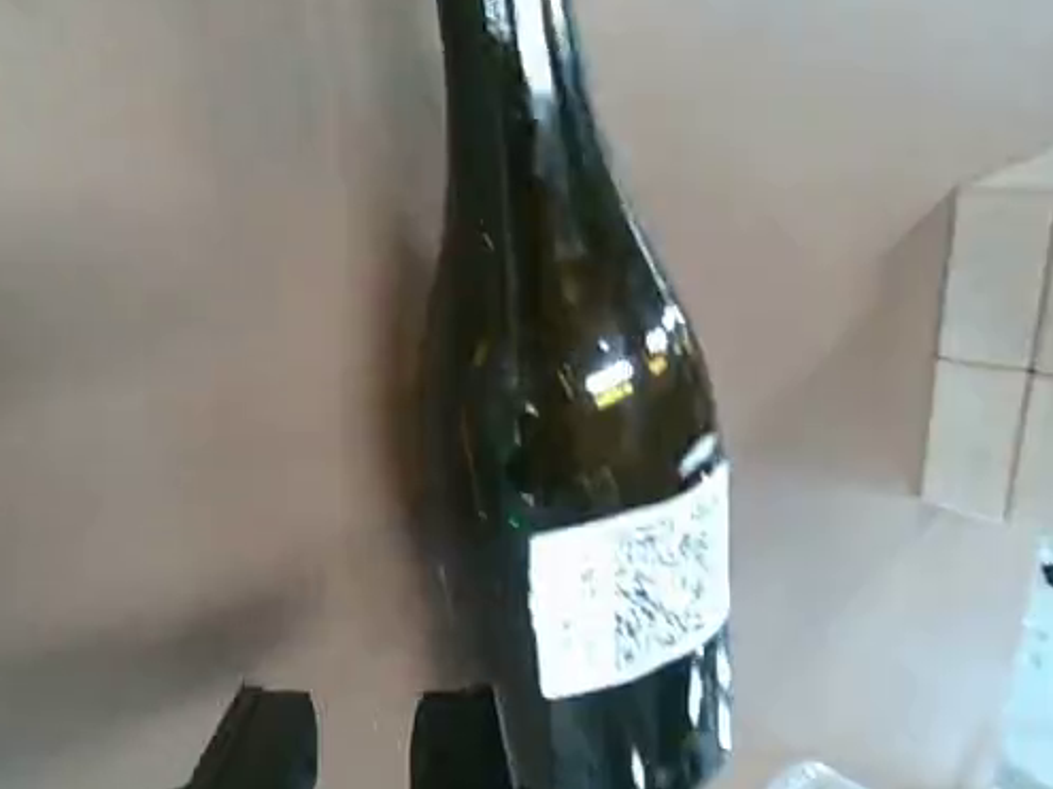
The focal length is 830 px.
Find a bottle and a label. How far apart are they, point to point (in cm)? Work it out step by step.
Bottle: at (573, 417), depth ≈ 20.3 cm
Label: at (630, 575), depth ≈ 21.3 cm
Offset in the image plane ≈ 4.3 cm
Depth offset = 21.3 - 20.3 = 1.0 cm
Total distance = √(offset in the image plane² + depth offset²) = √(4.3² + 1.0²) = 4.4 cm
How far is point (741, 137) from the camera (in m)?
0.325
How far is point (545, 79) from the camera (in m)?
0.189
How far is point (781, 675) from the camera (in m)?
0.478
